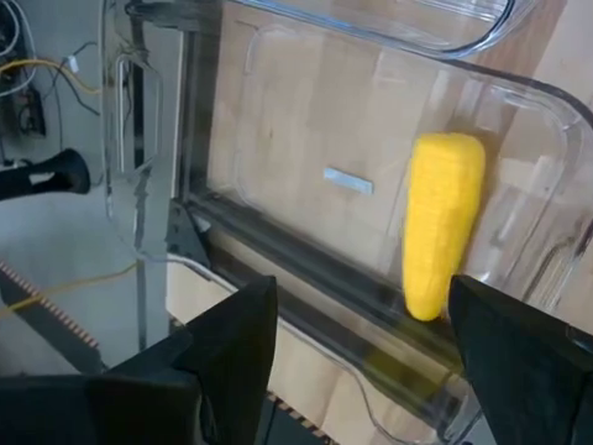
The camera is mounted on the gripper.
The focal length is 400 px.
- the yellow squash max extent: 0.117 m.
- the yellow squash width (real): 0.040 m.
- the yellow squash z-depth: 0.231 m.
